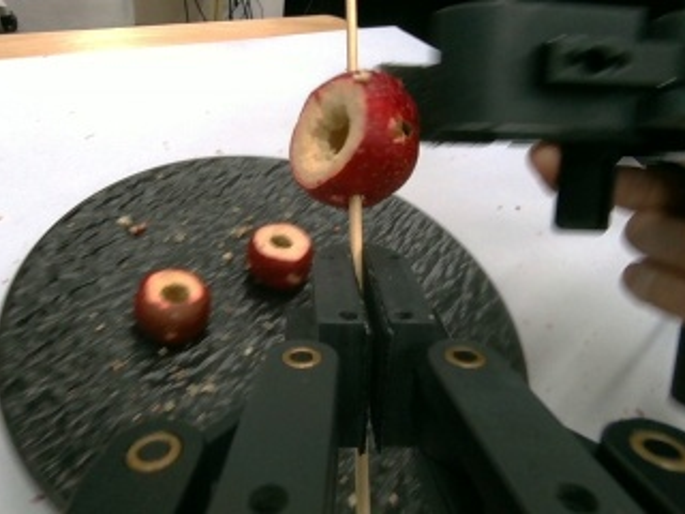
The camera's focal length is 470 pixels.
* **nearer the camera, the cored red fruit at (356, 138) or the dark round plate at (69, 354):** cored red fruit
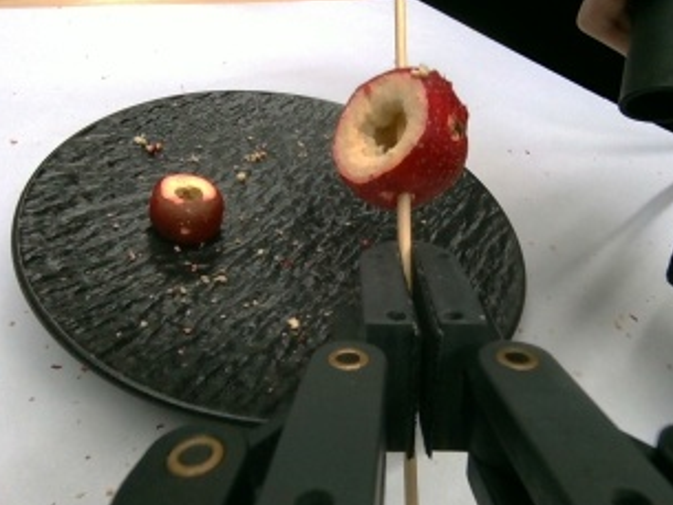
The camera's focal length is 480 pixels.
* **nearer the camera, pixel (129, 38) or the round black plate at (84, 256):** round black plate at (84, 256)
